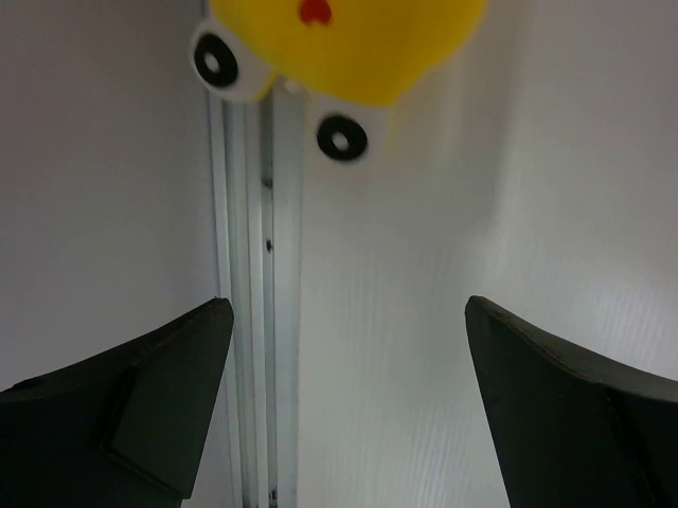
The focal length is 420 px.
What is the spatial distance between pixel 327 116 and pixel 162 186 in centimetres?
11.6

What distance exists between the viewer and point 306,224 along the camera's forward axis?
0.819ft

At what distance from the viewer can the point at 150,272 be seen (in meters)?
0.236

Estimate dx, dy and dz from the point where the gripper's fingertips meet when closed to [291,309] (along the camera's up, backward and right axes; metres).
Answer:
(-0.018, -0.132, -0.037)

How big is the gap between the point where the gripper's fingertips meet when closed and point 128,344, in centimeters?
7.3

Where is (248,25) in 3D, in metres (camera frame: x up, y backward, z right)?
(0.083, -0.149, -0.035)

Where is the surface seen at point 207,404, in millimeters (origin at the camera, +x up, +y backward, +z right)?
(-46, -125, -42)

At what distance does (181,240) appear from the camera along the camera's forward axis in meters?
0.261

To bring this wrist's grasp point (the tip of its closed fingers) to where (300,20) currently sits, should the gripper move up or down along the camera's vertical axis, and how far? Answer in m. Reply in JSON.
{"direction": "up", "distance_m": 0.099}

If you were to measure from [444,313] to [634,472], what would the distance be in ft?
0.623

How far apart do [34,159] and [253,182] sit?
12.6cm

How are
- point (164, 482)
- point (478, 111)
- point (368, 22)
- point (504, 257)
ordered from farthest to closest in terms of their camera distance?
1. point (504, 257)
2. point (478, 111)
3. point (368, 22)
4. point (164, 482)

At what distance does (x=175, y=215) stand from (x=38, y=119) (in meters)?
0.099

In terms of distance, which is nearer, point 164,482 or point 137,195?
point 164,482

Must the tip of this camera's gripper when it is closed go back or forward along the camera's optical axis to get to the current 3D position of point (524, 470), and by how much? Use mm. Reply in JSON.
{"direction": "back", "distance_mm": 51}

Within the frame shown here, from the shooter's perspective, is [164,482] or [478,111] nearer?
[164,482]

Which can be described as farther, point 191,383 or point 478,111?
point 478,111

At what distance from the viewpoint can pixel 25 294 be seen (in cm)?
16.2

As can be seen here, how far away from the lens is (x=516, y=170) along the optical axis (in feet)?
0.709

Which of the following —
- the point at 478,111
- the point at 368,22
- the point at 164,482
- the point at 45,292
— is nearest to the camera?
the point at 164,482

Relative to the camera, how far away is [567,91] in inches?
7.85

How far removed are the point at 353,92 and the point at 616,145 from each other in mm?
138

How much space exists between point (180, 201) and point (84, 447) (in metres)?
0.203

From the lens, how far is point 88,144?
181 mm

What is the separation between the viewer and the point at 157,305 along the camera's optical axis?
0.246 m

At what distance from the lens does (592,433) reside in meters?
0.069

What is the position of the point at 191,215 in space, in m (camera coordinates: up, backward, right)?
(0.025, -0.267, -0.099)
